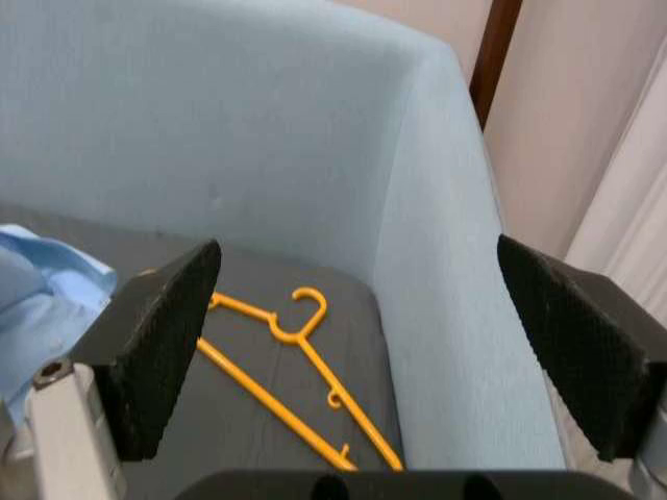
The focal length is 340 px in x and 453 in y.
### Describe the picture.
Between two dark gripper fingers, an orange-yellow hanger lies on a dark grey seat with light blue padded sides, with some light blue fabric at the left.

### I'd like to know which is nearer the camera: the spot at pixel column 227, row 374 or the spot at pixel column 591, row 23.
spot at pixel column 227, row 374

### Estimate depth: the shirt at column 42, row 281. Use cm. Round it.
39

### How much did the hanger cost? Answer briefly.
Can't tell from the photo

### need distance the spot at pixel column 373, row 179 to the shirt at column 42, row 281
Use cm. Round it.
52

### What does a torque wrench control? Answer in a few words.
How tightly a fastener is turned

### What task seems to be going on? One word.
Hanging

